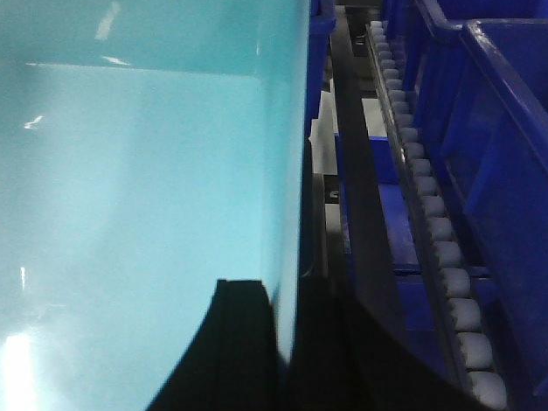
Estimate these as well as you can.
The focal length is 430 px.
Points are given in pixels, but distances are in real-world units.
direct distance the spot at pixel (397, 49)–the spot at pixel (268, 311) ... 724 millimeters
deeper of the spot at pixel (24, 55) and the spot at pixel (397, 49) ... The spot at pixel (397, 49)
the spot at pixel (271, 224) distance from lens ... 191 millimeters
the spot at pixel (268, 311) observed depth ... 101 millimeters
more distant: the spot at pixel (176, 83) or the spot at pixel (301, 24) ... The spot at pixel (176, 83)
